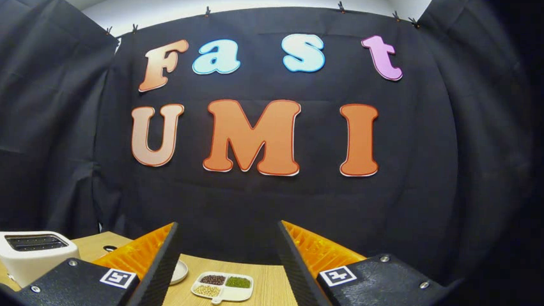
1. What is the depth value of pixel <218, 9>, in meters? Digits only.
0.955
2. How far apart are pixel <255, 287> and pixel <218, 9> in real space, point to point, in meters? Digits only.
1.531
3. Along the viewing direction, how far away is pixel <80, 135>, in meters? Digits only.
0.752
